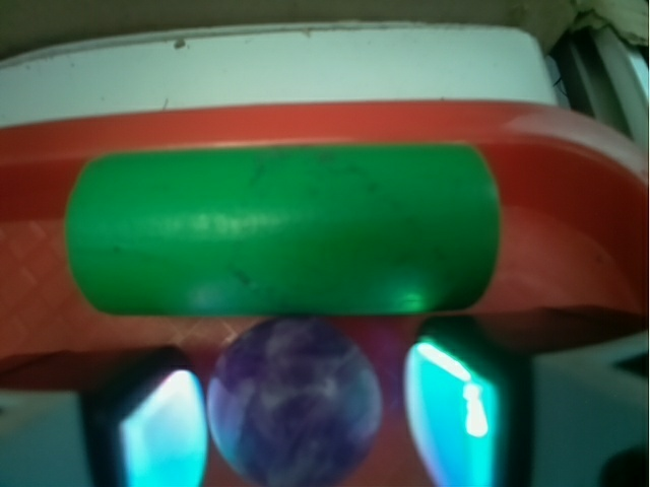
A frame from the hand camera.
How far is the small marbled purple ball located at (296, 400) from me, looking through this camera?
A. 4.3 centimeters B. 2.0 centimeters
A
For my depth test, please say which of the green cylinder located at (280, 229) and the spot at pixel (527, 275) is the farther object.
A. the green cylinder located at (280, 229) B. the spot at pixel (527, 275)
B
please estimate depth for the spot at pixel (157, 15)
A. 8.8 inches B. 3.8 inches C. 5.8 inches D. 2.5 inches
B
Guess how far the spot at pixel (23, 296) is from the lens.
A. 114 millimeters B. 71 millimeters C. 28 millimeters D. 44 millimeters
B
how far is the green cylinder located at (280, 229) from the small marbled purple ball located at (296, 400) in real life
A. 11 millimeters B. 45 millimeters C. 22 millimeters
C
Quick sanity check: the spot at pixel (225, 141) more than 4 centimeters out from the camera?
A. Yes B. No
A
